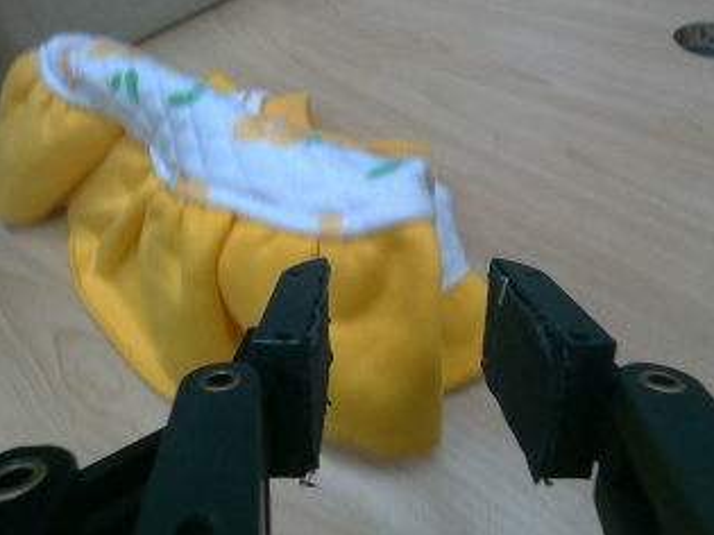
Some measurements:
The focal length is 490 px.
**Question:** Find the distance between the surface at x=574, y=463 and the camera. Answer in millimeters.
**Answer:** Approximately 75 mm

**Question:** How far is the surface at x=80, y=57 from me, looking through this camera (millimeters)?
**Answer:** Approximately 202 mm

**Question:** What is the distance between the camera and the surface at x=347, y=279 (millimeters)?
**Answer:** Approximately 140 mm

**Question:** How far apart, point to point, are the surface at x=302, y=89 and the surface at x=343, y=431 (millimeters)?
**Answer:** Approximately 223 mm

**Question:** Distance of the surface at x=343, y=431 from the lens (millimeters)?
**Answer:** Approximately 161 mm

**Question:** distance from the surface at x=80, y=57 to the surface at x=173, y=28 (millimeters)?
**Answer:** Approximately 201 mm

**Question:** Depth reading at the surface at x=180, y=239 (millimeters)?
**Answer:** Approximately 170 mm

